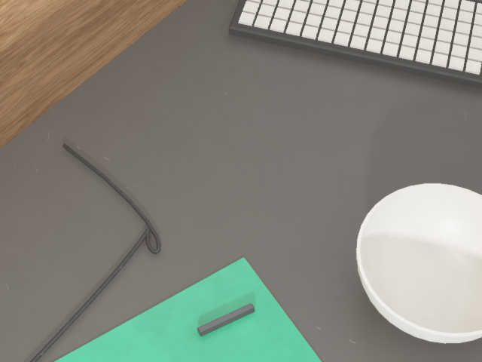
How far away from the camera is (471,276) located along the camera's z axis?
91.5 cm

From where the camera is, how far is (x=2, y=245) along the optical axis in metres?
0.930

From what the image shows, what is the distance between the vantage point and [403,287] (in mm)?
908

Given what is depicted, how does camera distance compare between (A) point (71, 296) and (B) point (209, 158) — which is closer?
(A) point (71, 296)

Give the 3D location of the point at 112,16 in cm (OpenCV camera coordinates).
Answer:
(-18.7, -23.8, 135.9)

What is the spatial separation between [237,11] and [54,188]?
12.26 inches

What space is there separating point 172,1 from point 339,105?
51.3 centimetres

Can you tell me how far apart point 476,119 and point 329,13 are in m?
0.213

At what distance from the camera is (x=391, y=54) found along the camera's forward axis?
3.502 feet

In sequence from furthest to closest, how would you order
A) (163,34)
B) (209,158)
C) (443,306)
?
(163,34)
(209,158)
(443,306)

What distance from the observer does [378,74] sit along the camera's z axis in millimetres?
1071

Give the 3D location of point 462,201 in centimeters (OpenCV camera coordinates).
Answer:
(21.6, 2.0, 91.1)

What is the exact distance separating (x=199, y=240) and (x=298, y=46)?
28.2 cm

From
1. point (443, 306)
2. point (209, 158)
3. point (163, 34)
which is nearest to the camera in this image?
point (443, 306)

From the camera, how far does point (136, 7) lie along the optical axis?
1.396 metres

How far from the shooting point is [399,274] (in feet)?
3.006

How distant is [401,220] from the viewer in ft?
3.025

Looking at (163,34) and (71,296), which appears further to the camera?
(163,34)

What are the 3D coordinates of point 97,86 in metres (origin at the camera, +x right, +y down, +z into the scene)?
(-0.161, -0.106, 1.051)

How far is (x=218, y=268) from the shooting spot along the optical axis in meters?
0.920

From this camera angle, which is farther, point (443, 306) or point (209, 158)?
point (209, 158)

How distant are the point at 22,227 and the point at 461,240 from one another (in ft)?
1.442

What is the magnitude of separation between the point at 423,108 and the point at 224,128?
8.83 inches
